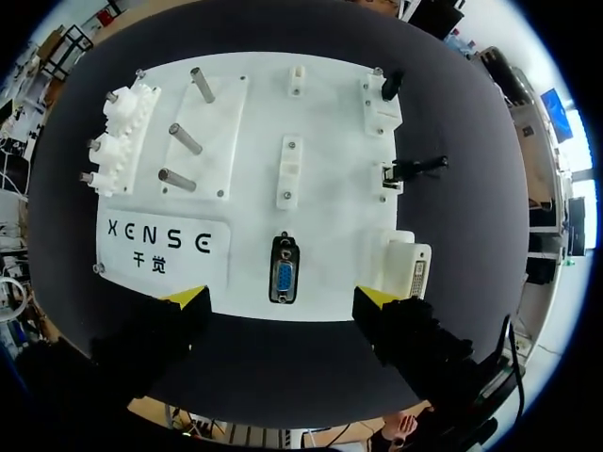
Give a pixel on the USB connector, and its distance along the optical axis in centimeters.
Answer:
[391, 85], 11.7 centimeters

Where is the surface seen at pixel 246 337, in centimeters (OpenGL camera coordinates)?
(-3.9, -10.4, -15.1)

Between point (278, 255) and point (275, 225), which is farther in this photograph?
point (275, 225)

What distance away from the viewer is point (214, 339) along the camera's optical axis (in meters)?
0.150

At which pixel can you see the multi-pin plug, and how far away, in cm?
(284, 279), 10.3 cm

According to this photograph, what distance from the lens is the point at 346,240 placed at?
6.00 inches

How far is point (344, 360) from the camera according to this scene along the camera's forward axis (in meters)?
0.157

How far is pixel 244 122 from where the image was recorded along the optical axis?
15.0 cm

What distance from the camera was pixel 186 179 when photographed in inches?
4.86

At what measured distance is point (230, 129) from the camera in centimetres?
14.4

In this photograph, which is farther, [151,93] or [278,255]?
[151,93]

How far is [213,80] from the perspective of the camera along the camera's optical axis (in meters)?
0.144

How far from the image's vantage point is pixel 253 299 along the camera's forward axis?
0.147 metres

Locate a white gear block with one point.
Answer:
(118, 141)

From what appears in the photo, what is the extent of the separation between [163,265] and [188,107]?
0.461 feet

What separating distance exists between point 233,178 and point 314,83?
0.384 ft

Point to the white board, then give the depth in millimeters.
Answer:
(330, 113), 154 millimeters

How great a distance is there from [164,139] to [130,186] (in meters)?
0.054

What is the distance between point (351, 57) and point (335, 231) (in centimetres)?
20.2

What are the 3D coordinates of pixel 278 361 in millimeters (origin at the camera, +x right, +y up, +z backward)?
(-11, -132, -153)

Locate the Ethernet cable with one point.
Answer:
[415, 169]
